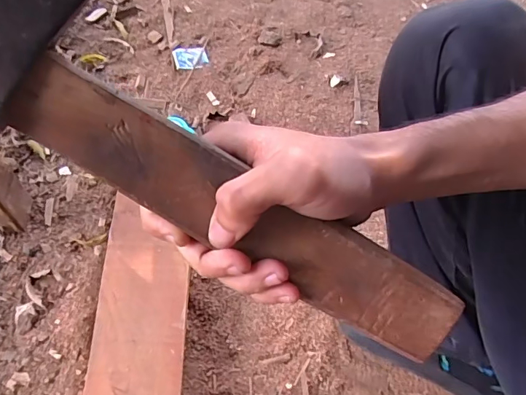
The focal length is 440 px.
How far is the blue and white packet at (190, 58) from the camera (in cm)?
90.2
